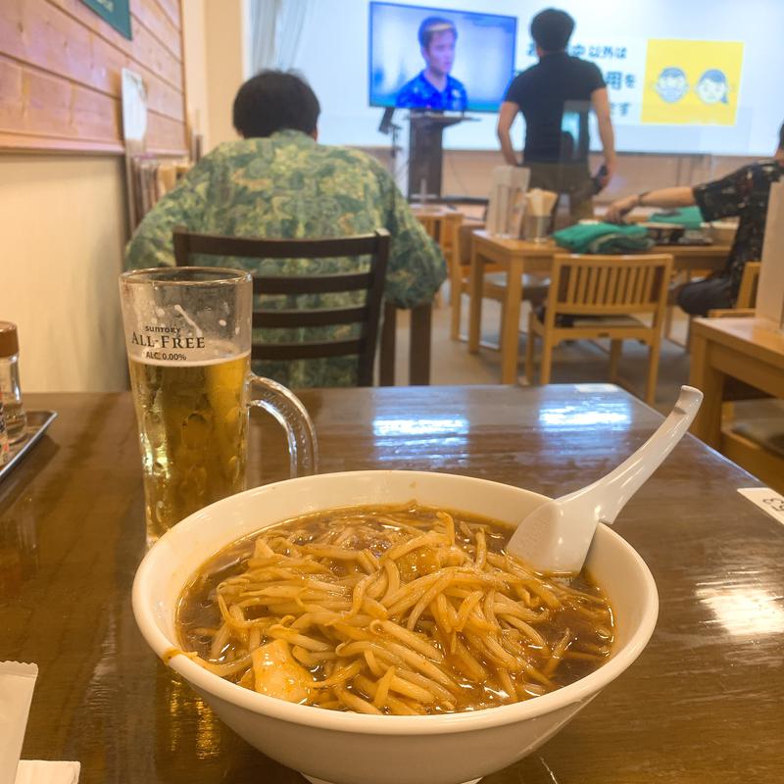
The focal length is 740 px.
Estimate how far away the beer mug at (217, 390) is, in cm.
66.0
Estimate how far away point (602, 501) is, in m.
0.52
